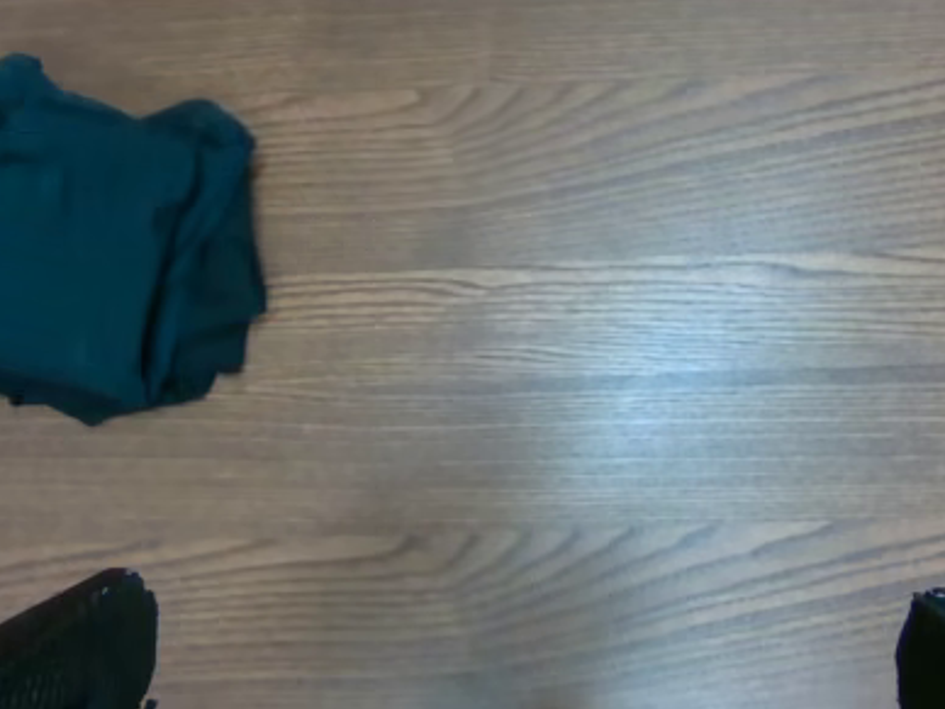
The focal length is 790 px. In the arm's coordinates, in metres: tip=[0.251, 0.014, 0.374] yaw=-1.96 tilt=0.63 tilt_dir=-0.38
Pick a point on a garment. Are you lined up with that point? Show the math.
Garment: at (62, 288)
Spot straight below the gripper: (535, 505)
Offset right in the picture ≈ -0.254 m
Offset up in the picture ≈ 0.114 m
Picture right, in the arm's axes = (cos(yaw), sin(yaw)) = (cos(-1.96), sin(-1.96)) = (-0.379, -0.925)
Picture up, in the arm's axes = (-sin(yaw), cos(yaw)) = (0.925, -0.379)
Move = offset right × picture right + offset up × picture up = -0.254 × (-0.379, -0.925) + 0.114 × (0.925, -0.379) = (0.202, 0.192) m
Goal = tip + move = (0.251, 0.014) + (0.202, 0.192) = (0.453, 0.206) m
Length of the move = √(0.202² + 0.192²) = 0.279 m
Lined up (within 0.02 m)? 0.279 ≥ 0.02, so no
